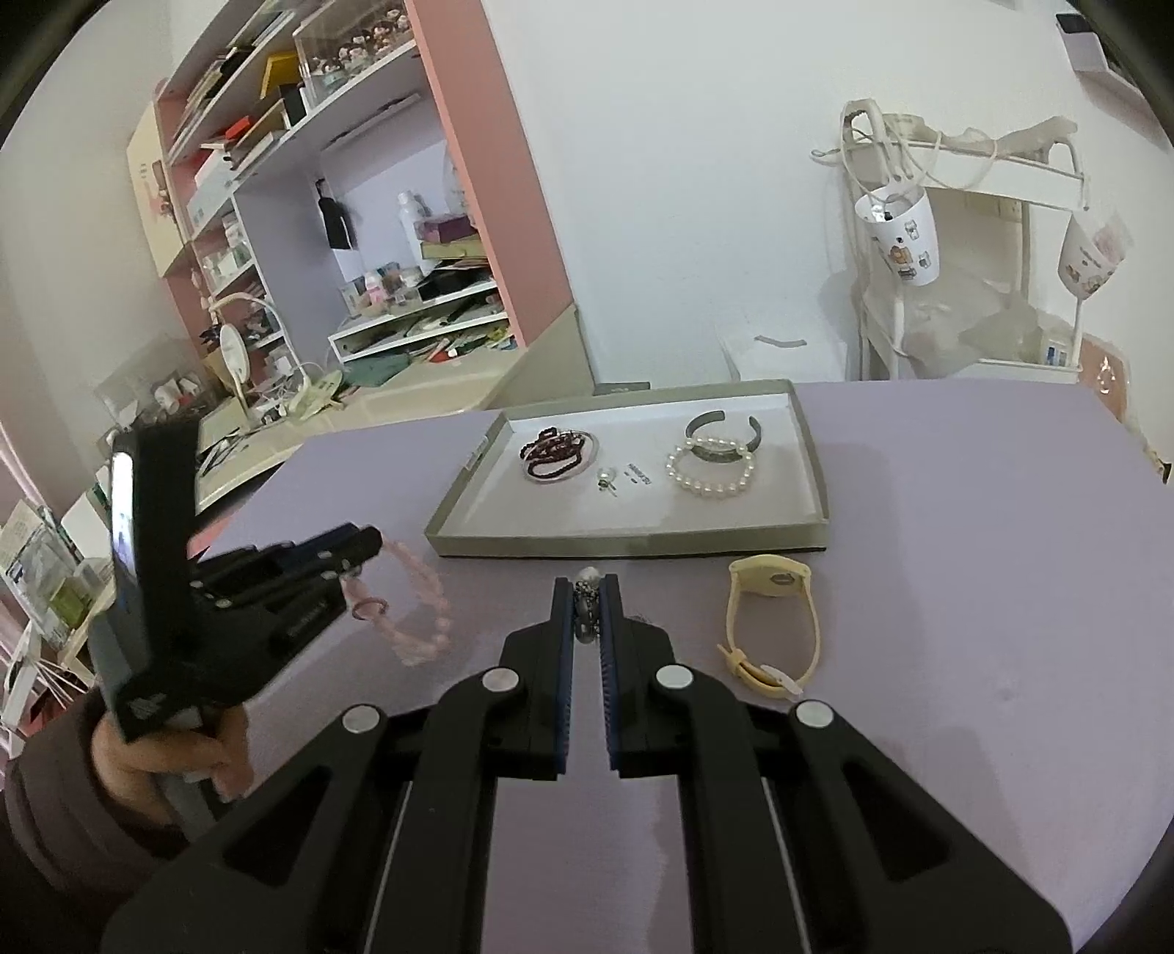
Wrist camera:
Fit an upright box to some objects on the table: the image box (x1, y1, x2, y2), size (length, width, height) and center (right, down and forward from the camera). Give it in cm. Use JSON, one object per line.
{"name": "yellow wristband", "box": [718, 555, 821, 699], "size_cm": [6.8, 5.4, 3.8], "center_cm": [9.6, 8.0, 21.2]}

